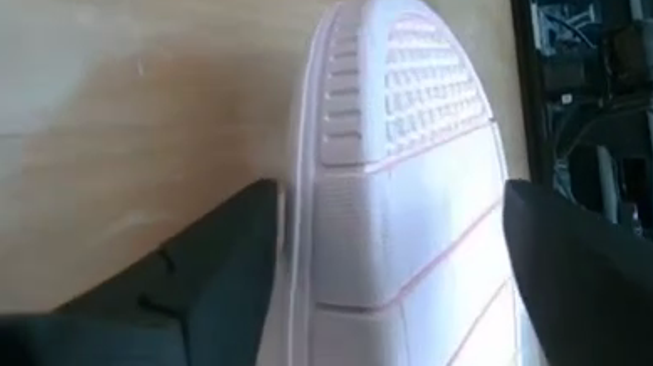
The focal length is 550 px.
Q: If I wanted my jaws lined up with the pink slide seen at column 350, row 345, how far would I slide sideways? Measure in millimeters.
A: It comes to 10 mm to the left.
